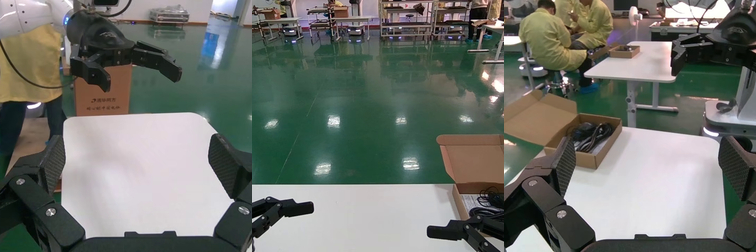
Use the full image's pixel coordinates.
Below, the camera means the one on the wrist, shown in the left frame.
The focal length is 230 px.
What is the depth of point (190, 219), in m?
0.535
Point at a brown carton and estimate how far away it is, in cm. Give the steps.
Position in the image: (102, 97)
Endpoints: (74, 91), (130, 89)
Size in the image = sqrt((130 - 74)^2 + (91 - 89)^2) = 56 px
Real size: about 39.8 cm
Depth = focal length * real size / size in the image = 230 * 39.8 / 56 = 163.5 cm
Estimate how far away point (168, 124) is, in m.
0.868
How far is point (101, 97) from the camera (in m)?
1.640
